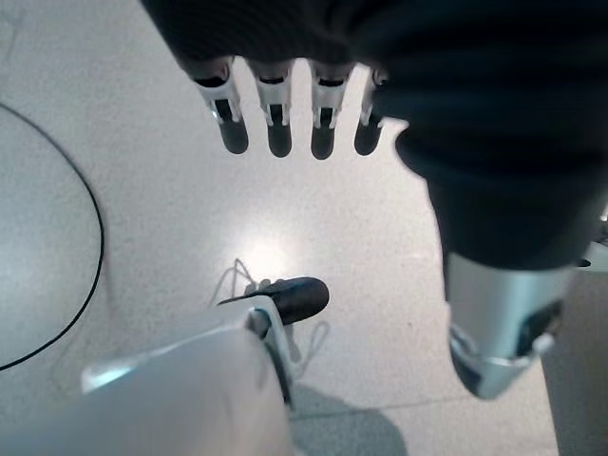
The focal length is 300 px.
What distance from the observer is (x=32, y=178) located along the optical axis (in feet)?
1.69

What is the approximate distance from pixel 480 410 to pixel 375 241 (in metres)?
0.33

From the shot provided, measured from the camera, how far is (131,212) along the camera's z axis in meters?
0.52

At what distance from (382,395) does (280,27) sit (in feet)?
1.72

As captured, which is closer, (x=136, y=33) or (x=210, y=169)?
(x=210, y=169)

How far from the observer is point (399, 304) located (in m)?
0.53

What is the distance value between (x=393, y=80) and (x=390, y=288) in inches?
19.74

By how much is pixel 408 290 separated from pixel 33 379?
611 millimetres

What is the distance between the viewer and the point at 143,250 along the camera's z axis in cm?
50.4

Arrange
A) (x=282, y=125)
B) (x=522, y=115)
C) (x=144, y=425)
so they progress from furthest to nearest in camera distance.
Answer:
1. (x=282, y=125)
2. (x=144, y=425)
3. (x=522, y=115)

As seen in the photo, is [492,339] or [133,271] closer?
[492,339]

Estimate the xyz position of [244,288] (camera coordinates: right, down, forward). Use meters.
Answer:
(-0.113, 0.074, 0.507)

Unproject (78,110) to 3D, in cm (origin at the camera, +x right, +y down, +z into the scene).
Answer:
(-43.7, -25.4, 55.8)

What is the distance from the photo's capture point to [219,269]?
0.51 m

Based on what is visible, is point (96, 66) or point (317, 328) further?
point (96, 66)

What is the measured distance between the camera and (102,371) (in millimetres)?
194

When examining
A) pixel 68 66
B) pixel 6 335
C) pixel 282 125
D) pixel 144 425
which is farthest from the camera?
pixel 68 66

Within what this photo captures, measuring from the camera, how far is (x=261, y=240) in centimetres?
53.5

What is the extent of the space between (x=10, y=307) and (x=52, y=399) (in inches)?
6.28

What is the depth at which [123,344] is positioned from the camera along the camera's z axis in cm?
46.4

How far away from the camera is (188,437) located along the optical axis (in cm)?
12.4

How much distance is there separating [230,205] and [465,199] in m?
0.52

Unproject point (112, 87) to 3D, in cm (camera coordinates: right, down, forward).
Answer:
(-38.6, -30.7, 58.0)
